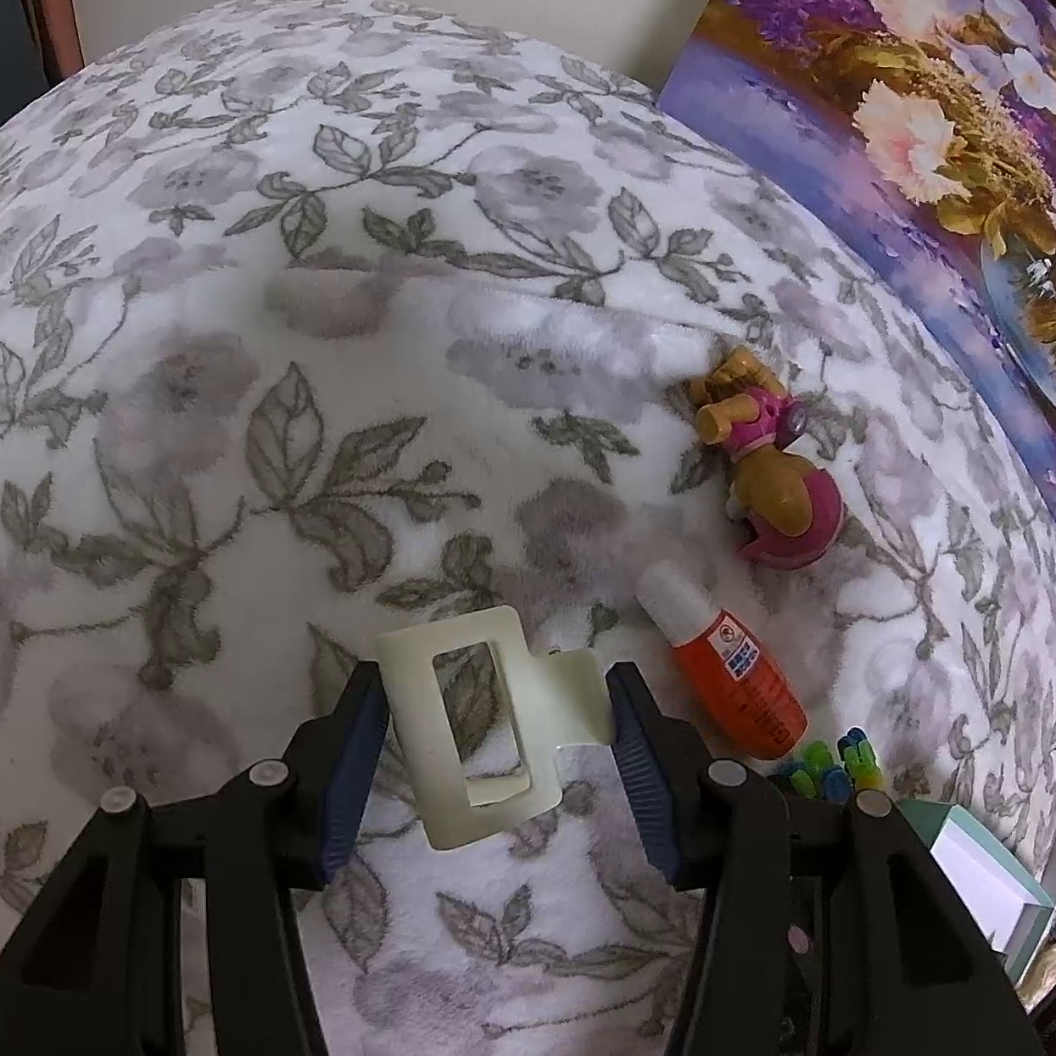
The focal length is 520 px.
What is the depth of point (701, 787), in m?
0.071
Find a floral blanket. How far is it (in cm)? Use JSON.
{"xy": [307, 332], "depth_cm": 16.4}
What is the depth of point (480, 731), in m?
0.142
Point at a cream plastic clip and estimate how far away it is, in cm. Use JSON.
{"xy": [557, 695], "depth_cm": 10.9}
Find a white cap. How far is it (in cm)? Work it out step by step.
Location: (674, 603)
Endpoints: (652, 618), (696, 583)
Apparent span = sqrt((696 - 652)^2 + (618 - 583)^2) = 56 px
Real span ≈ 1.7 cm
Depth = focal length * real span / apparent span = 520 * 1.7 / 56 = 15.8 cm
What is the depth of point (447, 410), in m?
0.166
